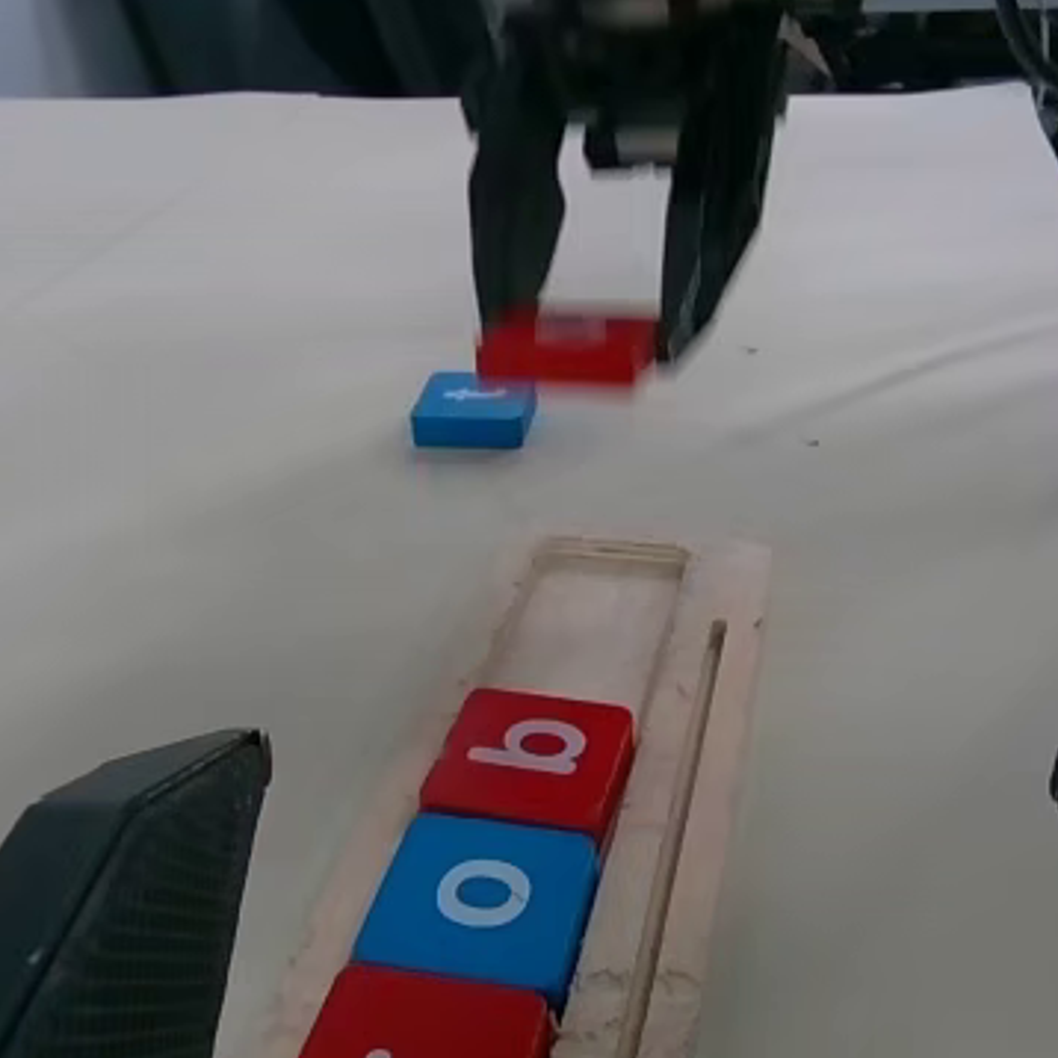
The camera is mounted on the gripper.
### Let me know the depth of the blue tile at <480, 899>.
182 millimeters

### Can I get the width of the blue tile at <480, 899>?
32 millimeters

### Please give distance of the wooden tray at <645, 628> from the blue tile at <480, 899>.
96 millimeters

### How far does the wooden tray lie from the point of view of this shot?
260 millimeters

